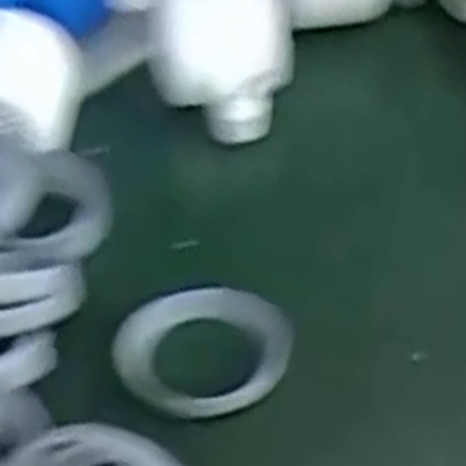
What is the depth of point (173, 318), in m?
0.443
